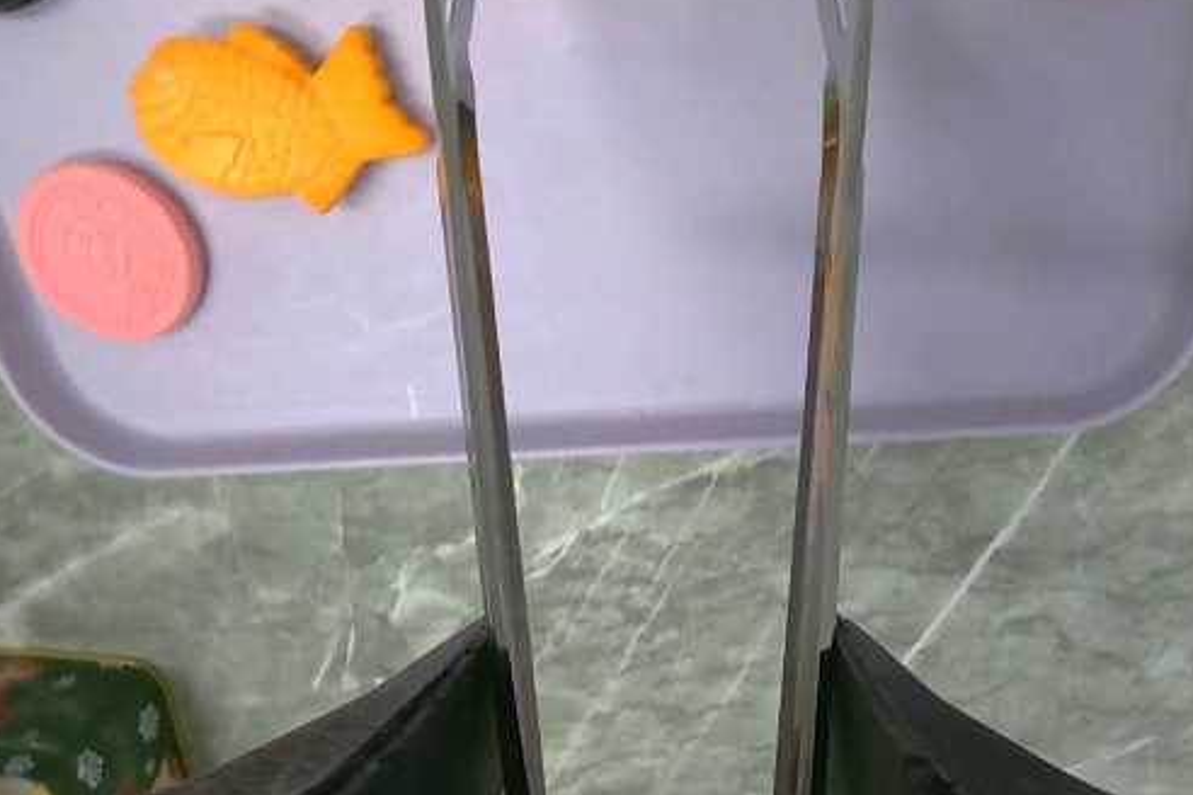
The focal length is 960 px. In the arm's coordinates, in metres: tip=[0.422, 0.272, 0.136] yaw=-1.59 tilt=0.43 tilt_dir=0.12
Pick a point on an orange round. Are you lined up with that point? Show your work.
Orange round: at (110, 248)
Spot straight below the gripper: (709, 401)
Gap right in the picture ≈ -0.149 m
Gap up in the picture ≈ 0.041 m
Picture right, in the arm's axes = (cos(yaw), sin(yaw)) = (cos(-1.59), sin(-1.59)) = (-0.019, -1.000)
Picture up, in the arm's axes = (-sin(yaw), cos(yaw)) = (1.000, -0.019)
Move = gap right × picture right + gap up × picture up = -0.149 × (-0.019, -1.000) + 0.041 × (1.000, -0.019) = (0.044, 0.148) m
New position = tip + move = (0.422, 0.272) + (0.044, 0.148) = (0.466, 0.420) m
Length of the move = √(0.044² + 0.148²) = 0.154 m
Lined up (within 0.02 m)? 0.154 ≥ 0.02, so no
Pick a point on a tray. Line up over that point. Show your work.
Tray: at (1058, 124)
Spot straight below the gripper: (709, 401)
Gap right in the picture ≈ 0.081 m
Gap up in the picture ≈ 0.069 m
Picture right, in the arm's axes = (cos(yaw), sin(yaw)) = (cos(-1.59), sin(-1.59)) = (-0.019, -1.000)
Picture up, in the arm's axes = (-sin(yaw), cos(yaw)) = (1.000, -0.019)
Move = gap right × picture right + gap up × picture up = 0.081 × (-0.019, -1.000) + 0.069 × (1.000, -0.019) = (0.067, -0.082) m
New position = tip + move = (0.422, 0.272) + (0.067, -0.082) = (0.489, 0.190) m
Length of the move = √(0.067² + (-0.082)²) = 0.106 m
Lined up before the move (within 0.02 m)? 0.106 ≥ 0.02, so no
